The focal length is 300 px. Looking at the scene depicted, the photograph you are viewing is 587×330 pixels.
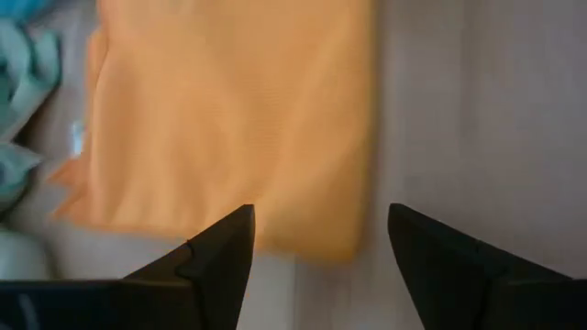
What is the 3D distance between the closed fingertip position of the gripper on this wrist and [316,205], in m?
0.021

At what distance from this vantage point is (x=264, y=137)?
0.492 ft

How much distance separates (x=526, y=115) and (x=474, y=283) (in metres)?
0.074

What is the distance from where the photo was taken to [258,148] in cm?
15.1

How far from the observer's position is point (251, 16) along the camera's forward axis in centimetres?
16.3

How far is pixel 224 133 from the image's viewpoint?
0.530ft

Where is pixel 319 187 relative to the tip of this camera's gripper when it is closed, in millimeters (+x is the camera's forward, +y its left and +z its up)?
(21, 0, 10)

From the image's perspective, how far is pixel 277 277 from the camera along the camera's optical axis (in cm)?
13.5

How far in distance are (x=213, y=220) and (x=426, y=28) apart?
0.441 ft

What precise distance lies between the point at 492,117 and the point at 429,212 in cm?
4.2

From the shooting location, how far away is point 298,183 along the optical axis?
5.29 inches

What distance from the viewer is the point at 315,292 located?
4.94 inches

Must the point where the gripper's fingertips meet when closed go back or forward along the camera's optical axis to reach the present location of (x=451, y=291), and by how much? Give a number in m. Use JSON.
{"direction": "back", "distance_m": 0.039}

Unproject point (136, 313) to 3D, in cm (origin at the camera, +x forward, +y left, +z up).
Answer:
(4.0, 2.2, -2.0)

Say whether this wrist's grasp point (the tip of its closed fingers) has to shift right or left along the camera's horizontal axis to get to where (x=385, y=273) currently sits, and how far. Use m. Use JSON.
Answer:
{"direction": "right", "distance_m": 0.025}

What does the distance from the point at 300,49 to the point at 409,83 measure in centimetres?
5.6

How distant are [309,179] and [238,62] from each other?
0.079m

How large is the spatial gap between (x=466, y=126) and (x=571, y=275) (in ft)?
0.188

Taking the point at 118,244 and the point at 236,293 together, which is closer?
the point at 236,293

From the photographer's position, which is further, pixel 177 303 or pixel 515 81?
pixel 515 81

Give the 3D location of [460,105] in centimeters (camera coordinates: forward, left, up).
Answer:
(11.4, -6.4, 2.4)

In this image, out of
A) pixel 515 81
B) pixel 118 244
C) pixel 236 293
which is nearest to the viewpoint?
pixel 236 293

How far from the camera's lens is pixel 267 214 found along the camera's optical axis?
13.8 cm

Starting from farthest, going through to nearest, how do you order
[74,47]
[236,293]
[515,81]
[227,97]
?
[74,47]
[227,97]
[515,81]
[236,293]

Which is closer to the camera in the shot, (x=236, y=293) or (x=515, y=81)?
(x=236, y=293)

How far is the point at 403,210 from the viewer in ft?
0.324

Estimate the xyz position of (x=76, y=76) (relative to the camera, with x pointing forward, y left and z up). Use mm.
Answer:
(254, 190, 79)
